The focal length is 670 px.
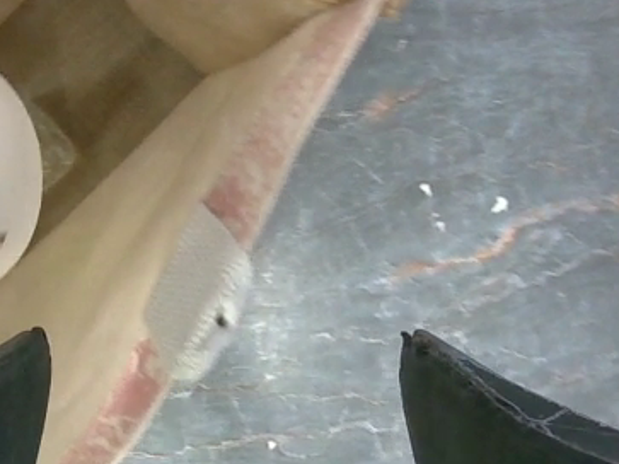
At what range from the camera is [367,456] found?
42.8 cm

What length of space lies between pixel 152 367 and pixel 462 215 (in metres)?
0.29

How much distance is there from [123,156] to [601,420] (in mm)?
348

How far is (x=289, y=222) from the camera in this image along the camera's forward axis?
0.41 metres

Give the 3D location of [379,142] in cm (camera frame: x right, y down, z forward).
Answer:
(4.1, -5.3, 41.0)

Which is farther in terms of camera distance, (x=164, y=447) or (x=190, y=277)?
(x=164, y=447)

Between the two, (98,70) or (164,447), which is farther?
(164,447)

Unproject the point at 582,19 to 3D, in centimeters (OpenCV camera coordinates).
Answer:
(15.9, -12.4, 42.0)

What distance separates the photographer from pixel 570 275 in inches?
17.15

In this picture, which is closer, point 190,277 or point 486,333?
point 190,277

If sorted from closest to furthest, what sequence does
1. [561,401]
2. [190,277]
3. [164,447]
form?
[190,277] → [164,447] → [561,401]

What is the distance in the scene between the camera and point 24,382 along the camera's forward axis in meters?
0.12

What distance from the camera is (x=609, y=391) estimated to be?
44.7 cm

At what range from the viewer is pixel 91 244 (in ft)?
1.06

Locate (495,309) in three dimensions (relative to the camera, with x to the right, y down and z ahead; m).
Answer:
(0.115, 0.049, 0.431)

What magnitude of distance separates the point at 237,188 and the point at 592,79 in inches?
12.94

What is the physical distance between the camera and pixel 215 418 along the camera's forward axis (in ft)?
1.35

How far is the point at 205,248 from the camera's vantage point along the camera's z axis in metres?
0.16

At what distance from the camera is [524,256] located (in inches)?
16.92

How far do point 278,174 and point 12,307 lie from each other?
23.3 cm

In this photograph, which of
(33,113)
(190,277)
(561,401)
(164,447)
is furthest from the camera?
(561,401)

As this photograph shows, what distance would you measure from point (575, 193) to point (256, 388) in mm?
230

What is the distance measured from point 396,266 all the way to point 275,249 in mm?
76
